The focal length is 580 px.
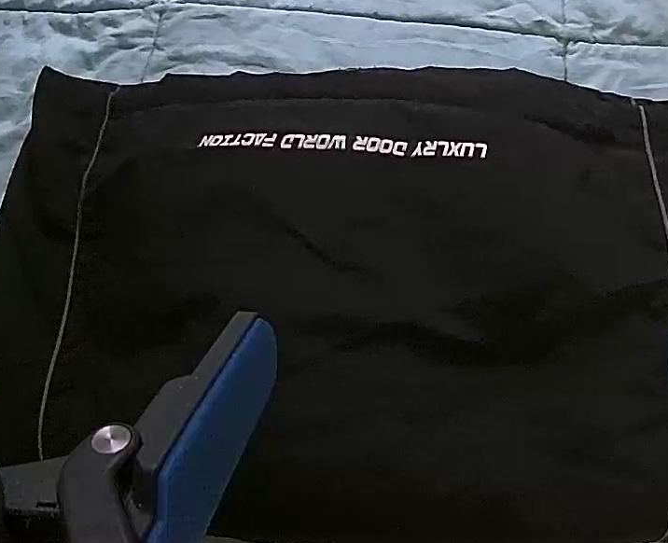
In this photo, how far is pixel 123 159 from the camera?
36.3cm

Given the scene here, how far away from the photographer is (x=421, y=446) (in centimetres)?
29.2

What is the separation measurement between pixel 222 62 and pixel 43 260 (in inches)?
8.71

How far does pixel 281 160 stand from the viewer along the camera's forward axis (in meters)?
0.33

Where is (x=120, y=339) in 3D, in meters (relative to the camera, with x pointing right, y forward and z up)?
(-0.134, 0.343, -0.046)

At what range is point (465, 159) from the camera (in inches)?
12.24

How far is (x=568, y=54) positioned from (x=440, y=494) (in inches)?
13.60

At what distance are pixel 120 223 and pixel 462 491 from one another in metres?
0.25

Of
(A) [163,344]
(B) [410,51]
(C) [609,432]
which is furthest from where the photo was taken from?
(B) [410,51]

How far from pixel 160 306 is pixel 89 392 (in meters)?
0.08

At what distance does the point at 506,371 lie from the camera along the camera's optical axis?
0.30m

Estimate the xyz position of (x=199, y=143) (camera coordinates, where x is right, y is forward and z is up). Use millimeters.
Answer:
(-85, 343, 75)

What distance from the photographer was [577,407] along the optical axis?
0.29 m

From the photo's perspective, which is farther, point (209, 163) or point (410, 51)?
point (410, 51)

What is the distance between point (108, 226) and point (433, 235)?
20.8 cm

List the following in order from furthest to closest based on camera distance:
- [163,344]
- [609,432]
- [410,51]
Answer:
[410,51], [163,344], [609,432]

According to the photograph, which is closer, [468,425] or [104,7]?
[468,425]

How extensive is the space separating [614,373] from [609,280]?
54 millimetres

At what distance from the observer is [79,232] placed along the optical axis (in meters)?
0.37

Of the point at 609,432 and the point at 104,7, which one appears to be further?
the point at 104,7

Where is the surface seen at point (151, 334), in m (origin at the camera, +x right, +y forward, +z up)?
(-0.111, 0.337, -0.040)

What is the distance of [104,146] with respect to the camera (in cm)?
37.8

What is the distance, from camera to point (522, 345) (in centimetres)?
29.8
